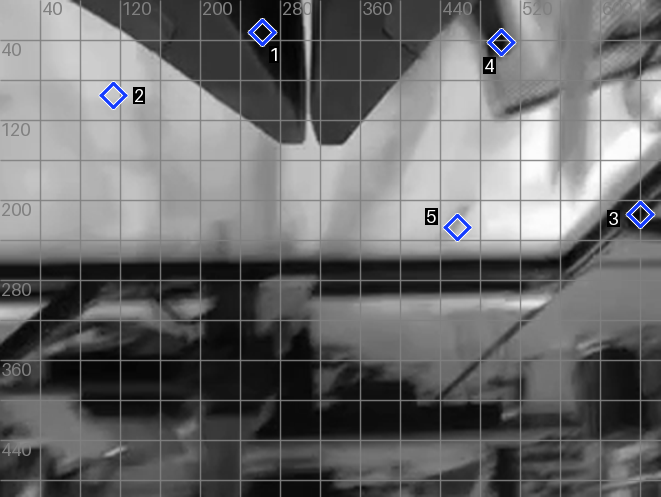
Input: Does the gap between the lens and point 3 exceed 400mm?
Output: yep
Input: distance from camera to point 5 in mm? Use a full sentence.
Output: In camera coordinates, point 5 has a depth of 624mm.
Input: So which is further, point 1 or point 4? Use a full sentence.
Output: Of point 1 and point 4, the more distant from the viewpoint is point 4.
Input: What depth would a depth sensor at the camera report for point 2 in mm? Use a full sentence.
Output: Along the camera's viewing axis, point 2 is 441mm out.
